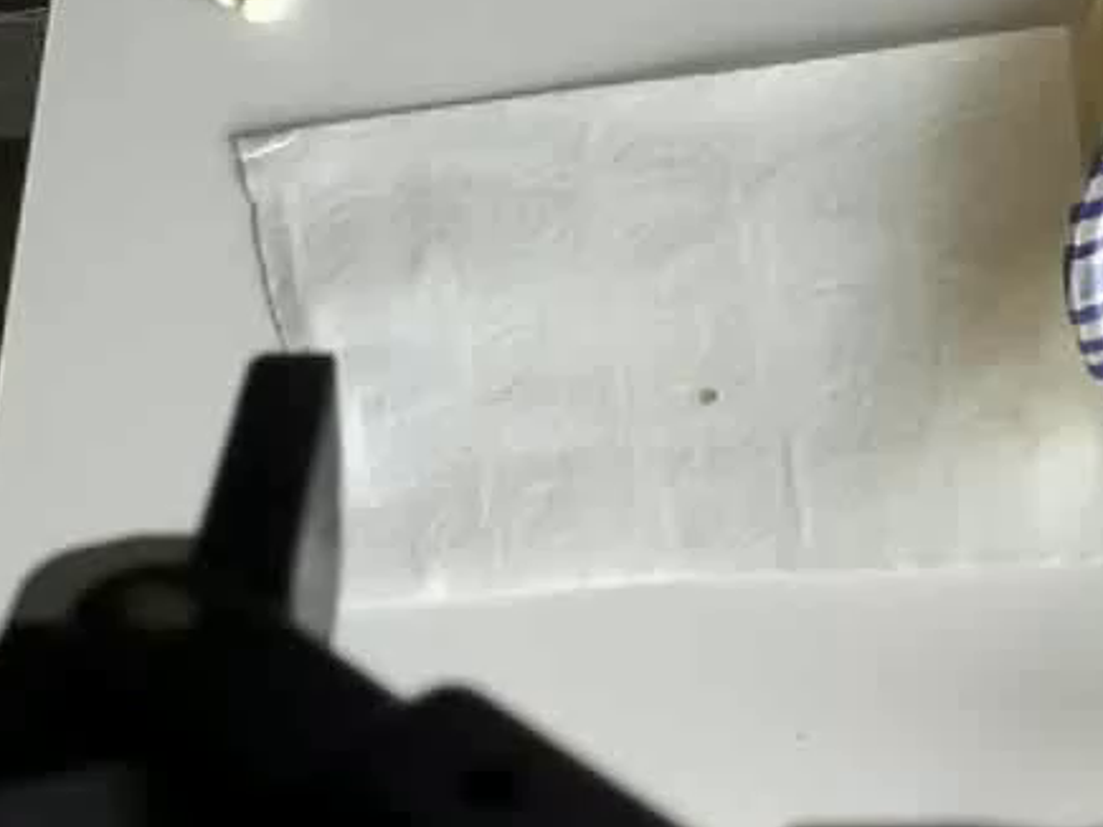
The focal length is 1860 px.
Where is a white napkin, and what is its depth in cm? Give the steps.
Position in the image: (680, 290)
Edge pixels: (651, 81), (700, 573)
Span in the image = sqrt((700 - 651)^2 + (573 - 81)^2) = 494 px
Real span: about 17.7 cm
Distance = focal length * real span / span in the image = 1860 * 17.7 / 494 = 66.6 cm
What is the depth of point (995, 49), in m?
0.584
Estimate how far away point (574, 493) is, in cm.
65.6
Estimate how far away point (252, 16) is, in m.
0.629
